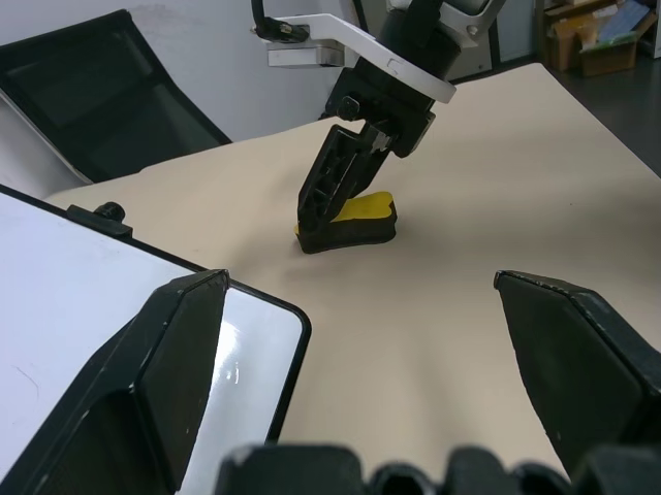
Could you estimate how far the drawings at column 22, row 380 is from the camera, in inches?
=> Approximately 5.8 in.
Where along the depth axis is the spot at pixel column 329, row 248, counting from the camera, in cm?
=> That's 31.4 cm.
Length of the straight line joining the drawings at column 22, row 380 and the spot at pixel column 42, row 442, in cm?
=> Straight line: 12.1 cm.
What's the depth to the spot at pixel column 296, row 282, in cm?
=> Around 29.7 cm.
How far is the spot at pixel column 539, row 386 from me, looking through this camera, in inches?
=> I'd say 3.2 in.
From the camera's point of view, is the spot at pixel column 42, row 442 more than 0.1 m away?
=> no
